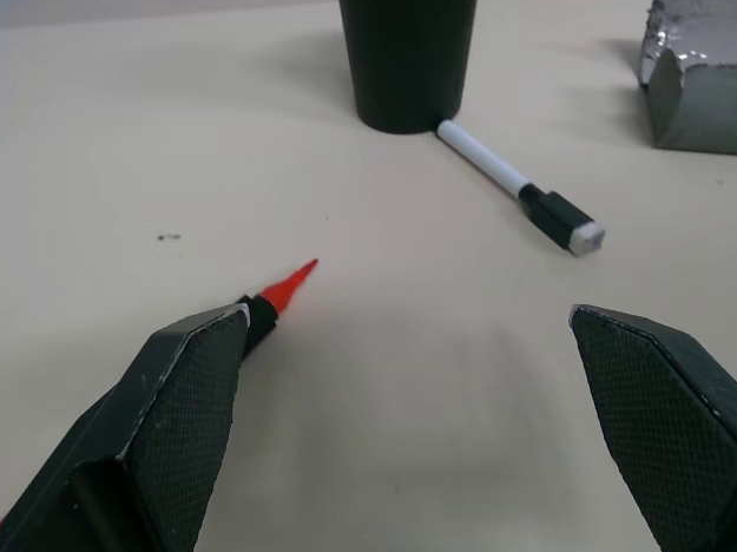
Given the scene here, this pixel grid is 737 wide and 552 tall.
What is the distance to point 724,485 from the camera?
60mm

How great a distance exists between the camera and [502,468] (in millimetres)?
122

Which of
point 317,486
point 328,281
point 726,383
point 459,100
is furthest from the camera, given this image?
point 459,100

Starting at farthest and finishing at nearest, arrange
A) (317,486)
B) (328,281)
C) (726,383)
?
(328,281), (317,486), (726,383)

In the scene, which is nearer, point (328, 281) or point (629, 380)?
point (629, 380)

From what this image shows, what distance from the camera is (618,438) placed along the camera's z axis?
0.085 m

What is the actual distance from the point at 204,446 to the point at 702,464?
0.240 ft

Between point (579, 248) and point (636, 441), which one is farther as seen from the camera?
point (579, 248)

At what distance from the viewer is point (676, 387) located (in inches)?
2.64

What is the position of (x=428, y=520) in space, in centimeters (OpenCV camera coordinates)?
(1.5, 6.2, 11.7)

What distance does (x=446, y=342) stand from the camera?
6.18 inches

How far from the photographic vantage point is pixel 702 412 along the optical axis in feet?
0.203

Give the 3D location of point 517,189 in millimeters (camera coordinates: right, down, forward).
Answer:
(66, -38, 206)

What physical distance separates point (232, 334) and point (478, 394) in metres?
0.081

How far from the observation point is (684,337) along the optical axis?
7.6cm

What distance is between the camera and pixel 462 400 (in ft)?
0.463

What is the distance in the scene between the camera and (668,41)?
0.276 m

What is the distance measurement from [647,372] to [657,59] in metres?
0.249

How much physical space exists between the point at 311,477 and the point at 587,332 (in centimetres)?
8.0

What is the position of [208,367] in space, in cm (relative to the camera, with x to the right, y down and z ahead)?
(-2.7, 1.6, 7.9)

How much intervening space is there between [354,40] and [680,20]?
19.8cm

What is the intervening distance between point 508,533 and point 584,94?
24.8cm

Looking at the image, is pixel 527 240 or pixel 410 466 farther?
pixel 527 240
